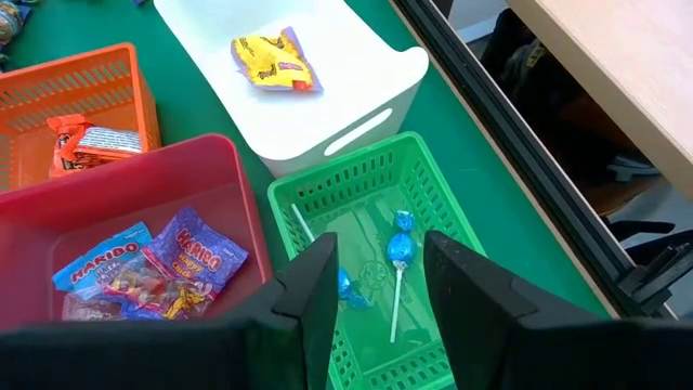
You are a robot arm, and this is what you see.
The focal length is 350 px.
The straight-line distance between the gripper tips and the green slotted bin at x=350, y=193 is 170mm.
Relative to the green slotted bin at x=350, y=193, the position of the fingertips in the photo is lower.
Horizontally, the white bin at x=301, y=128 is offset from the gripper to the left.
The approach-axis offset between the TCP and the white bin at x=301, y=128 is 219mm.
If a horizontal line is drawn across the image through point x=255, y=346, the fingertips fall above it.
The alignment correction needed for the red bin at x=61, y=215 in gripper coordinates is 225mm to the left and 52mm down.
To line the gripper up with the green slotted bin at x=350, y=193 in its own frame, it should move 7mm to the left and 41mm down.
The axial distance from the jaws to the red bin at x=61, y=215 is 145mm.
